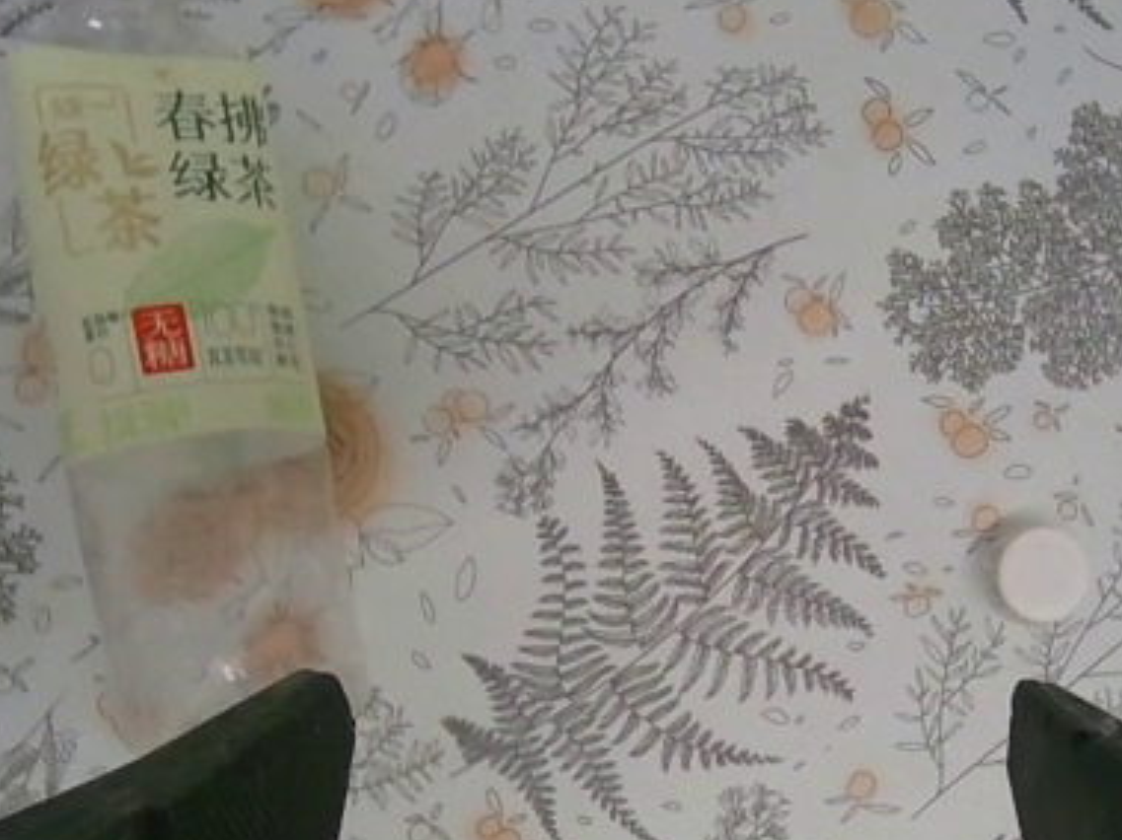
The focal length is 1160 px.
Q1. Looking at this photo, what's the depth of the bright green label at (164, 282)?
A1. 27.3 centimetres or so.

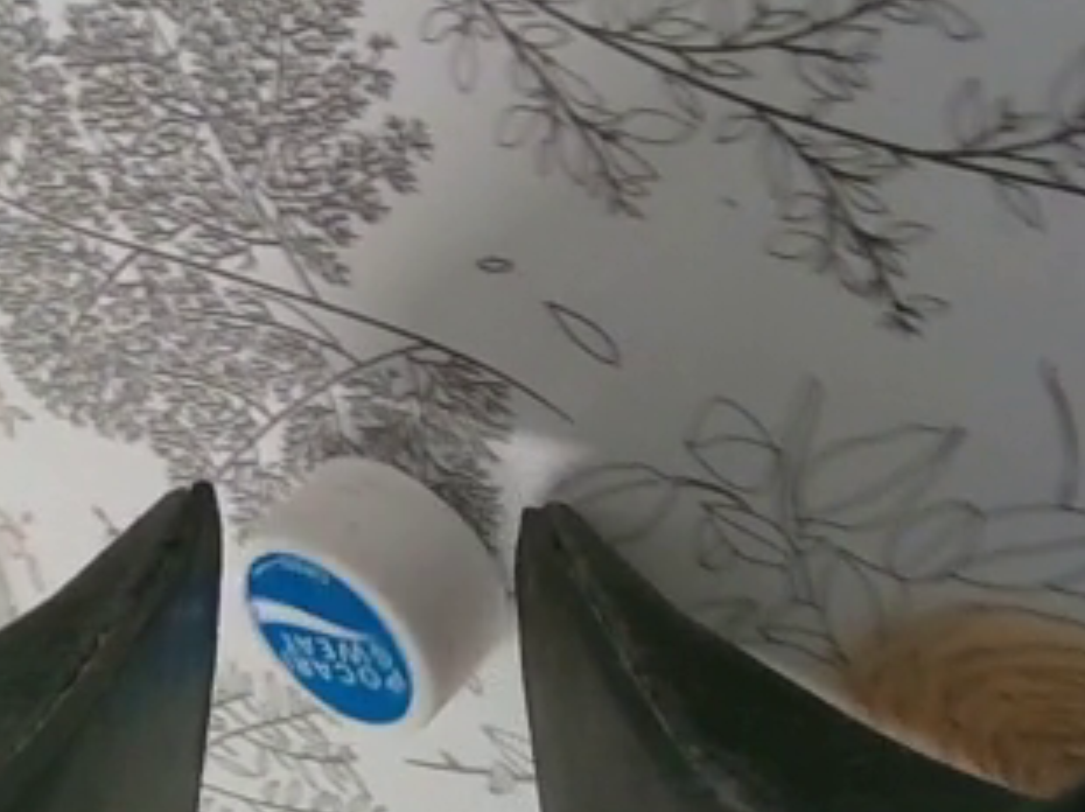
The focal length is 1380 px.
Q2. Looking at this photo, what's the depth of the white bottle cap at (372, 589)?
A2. 14.4 centimetres or so.

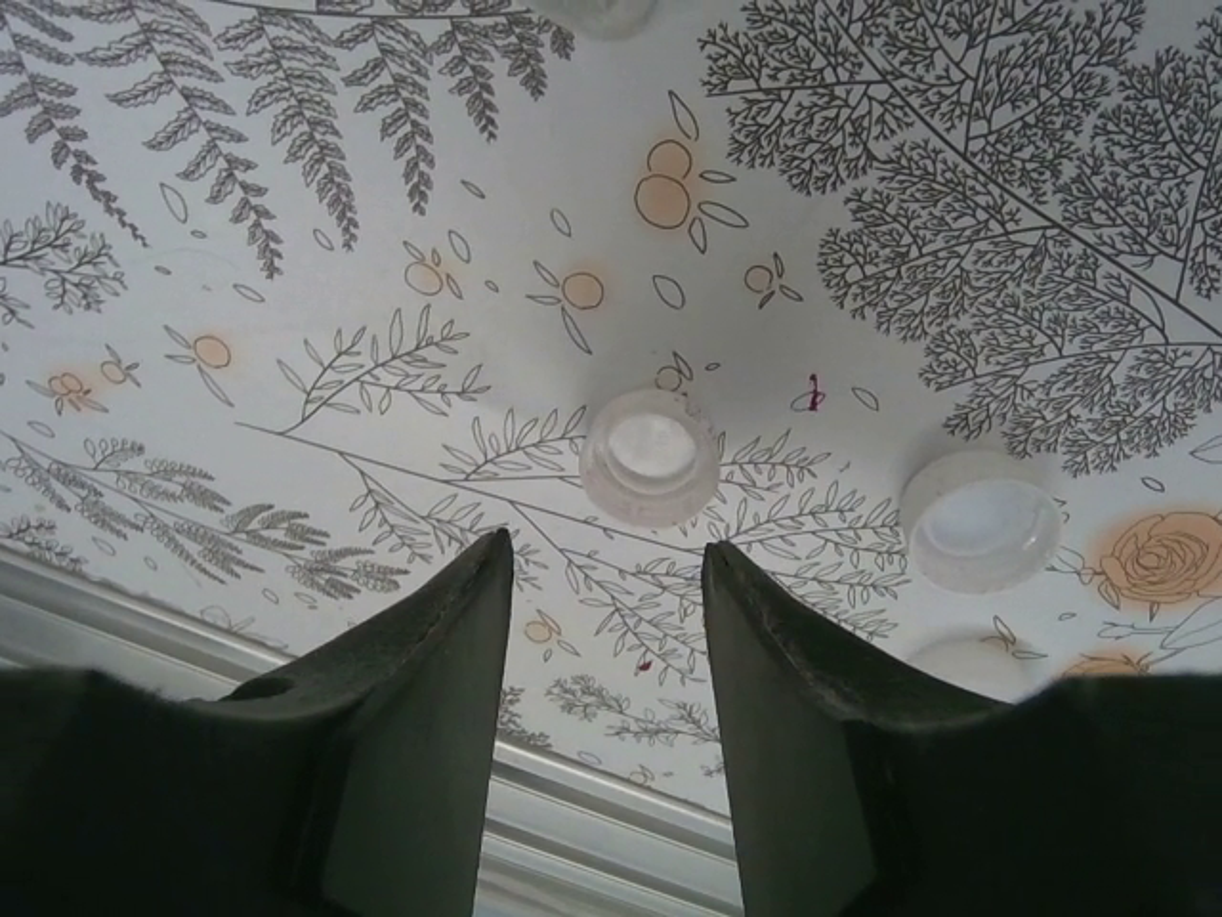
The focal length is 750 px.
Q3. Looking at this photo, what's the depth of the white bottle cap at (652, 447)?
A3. 17.1 centimetres or so.

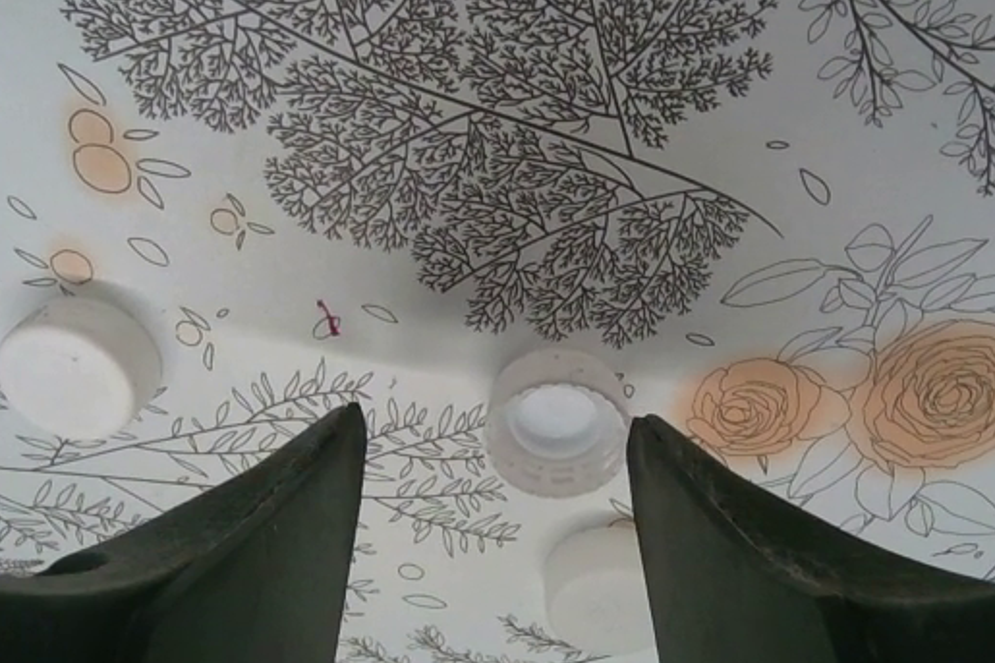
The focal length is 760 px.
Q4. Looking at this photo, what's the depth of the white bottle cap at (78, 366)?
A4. 15.4 centimetres or so.

